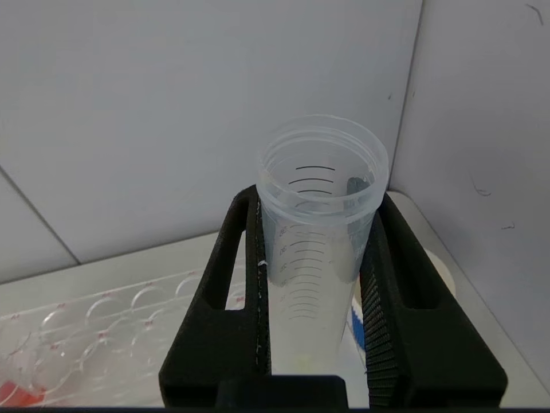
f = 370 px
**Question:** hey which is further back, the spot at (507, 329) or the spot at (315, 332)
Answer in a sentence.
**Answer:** Seen from the camera, of the spot at (507, 329) and the spot at (315, 332) the further one is the spot at (507, 329).

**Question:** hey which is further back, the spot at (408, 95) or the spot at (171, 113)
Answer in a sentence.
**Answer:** Seen from the camera, of the spot at (408, 95) and the spot at (171, 113) the further one is the spot at (408, 95).

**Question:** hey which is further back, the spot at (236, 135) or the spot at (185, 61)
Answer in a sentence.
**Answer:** Seen from the camera, of the spot at (236, 135) and the spot at (185, 61) the further one is the spot at (236, 135).

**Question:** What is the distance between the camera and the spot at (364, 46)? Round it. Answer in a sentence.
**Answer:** The distance from the camera to the spot at (364, 46) is 0.34 m.

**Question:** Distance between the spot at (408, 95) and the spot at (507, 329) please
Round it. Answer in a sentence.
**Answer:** The spot at (408, 95) and the spot at (507, 329) sit about 0.25 m from each other.

